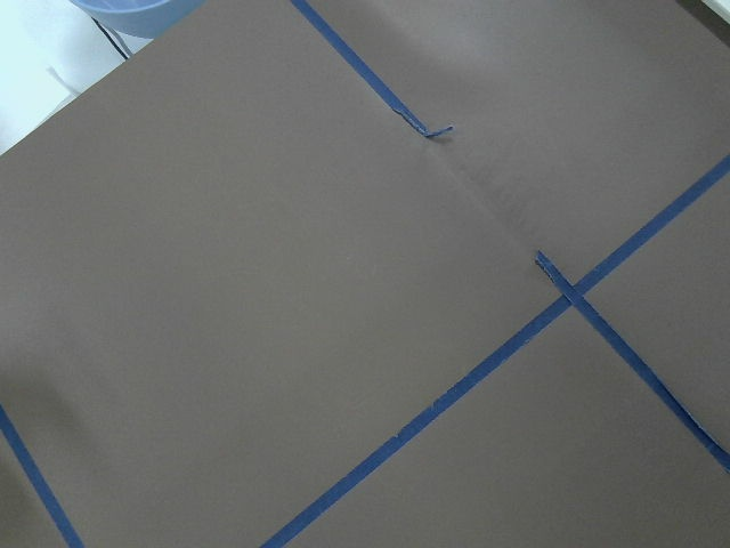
Could you figure out which of the surface at 495,490 and the surface at 192,122 is farther away?
A) the surface at 495,490
B) the surface at 192,122
B) the surface at 192,122
is the surface at 222,499 nearer to camera compared to the surface at 284,49
A) Yes
B) No
A) Yes
how about the surface at 562,216, is it farther than 0.2 metres from the camera
A) Yes
B) No
A) Yes
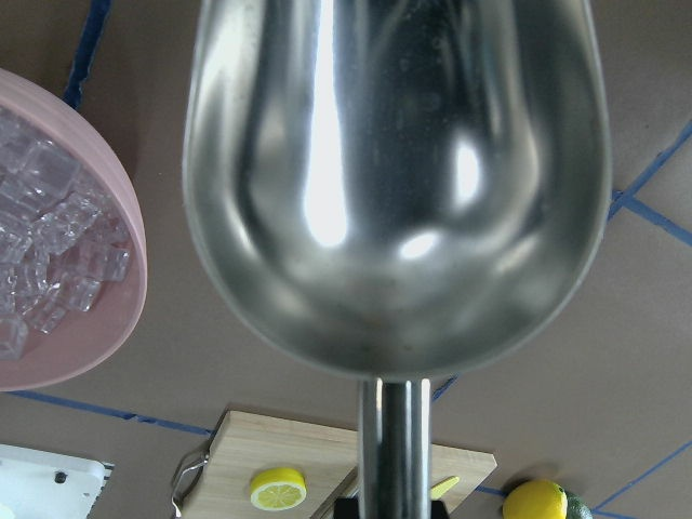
Could you figure out which of the surface at 35,164 and the surface at 534,295 is farther away?
A) the surface at 35,164
B) the surface at 534,295
A) the surface at 35,164
is the surface at 95,71 nearer to camera compared to the surface at 233,125
A) No
B) Yes
A) No
how about the surface at 343,53, is it farther than 0.06 metres from the camera
A) No
B) Yes
B) Yes
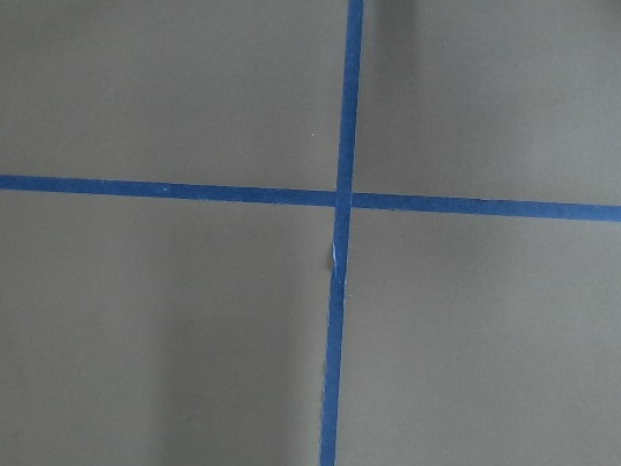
how about the surface at 94,438, is it farther than 0.2 metres from the camera
A) Yes
B) No
A) Yes
